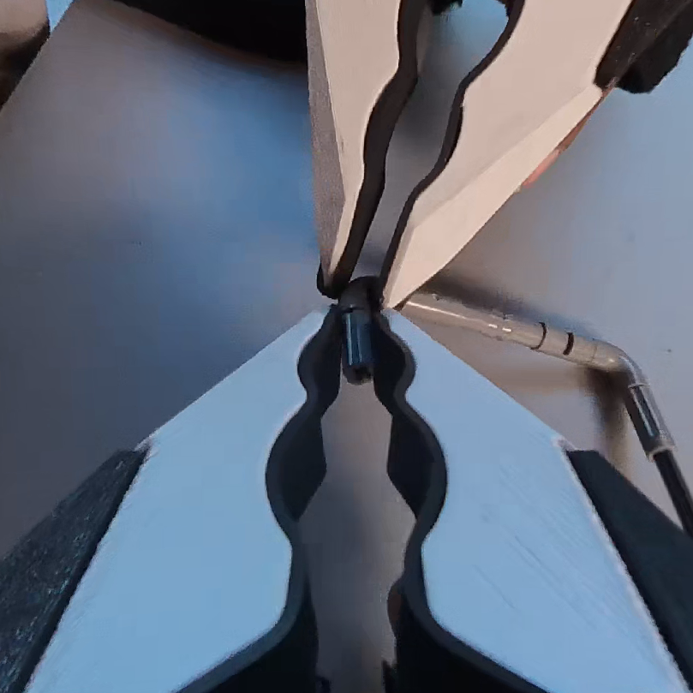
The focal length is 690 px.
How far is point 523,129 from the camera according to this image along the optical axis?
139mm

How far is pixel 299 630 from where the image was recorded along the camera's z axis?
71mm

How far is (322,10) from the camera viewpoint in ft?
0.479

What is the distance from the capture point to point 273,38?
0.246m

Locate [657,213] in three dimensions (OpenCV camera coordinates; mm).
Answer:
(99, -41, 218)

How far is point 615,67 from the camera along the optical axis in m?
0.134

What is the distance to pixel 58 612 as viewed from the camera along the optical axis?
2.83 inches

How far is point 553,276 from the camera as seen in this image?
8.14 inches

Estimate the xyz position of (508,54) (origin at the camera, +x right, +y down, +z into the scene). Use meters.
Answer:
(0.032, -0.057, 0.138)

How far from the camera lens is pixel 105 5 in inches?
10.41

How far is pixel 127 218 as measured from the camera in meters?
0.217
